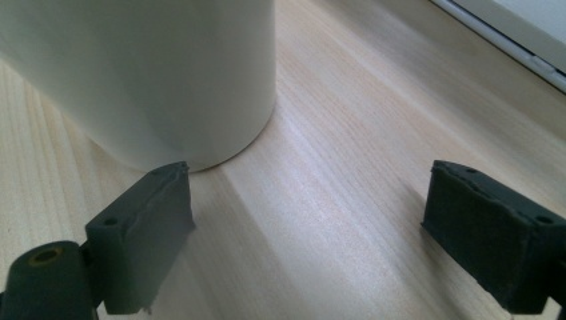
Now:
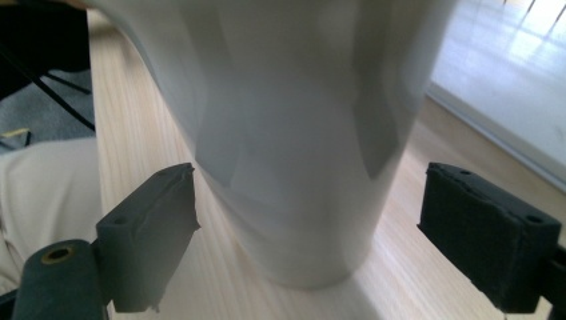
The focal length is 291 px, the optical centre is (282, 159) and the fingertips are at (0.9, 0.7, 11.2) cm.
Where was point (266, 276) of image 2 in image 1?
[128, 167]
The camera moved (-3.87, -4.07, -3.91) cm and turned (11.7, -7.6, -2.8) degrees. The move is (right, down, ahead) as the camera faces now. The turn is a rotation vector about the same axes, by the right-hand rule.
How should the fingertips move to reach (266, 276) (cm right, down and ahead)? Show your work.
In image 1: (128, 167)
Lens distortion: small
With the camera's turn undone = (128, 167) rotated by (-11.7, 7.6, 2.8) degrees = (170, 219)
Disparity in x = 170 − 266 = -96 px
Pixels from centre = 170 − 282 = -112 px
Depth = (focal length × move right − pixels from centre × move ahead) / disparity = (291 × (-3.87) − (-112) × (-3.91)) / (-96) = (-1126.17 − 437.92) / (-96) = -1564.09 / (-96) = 16.3 cm
Right of the camera = (x − centre x) × depth / focal length = (266 − 282) × 16.3 / 291 = -0.9 cm
Down from the camera = (y − centre y) × depth / focal length = (276 − 159) × 16.3 / 291 = 6.6 cm
From the fingertips = (right, down, depth) − fingertips = (-0.9, 6.6, 16.3) − (0.9, 0.7, 11.2) = (-1.8, 5.9, 5.1) cm
Is that point where the fingertips would close? no
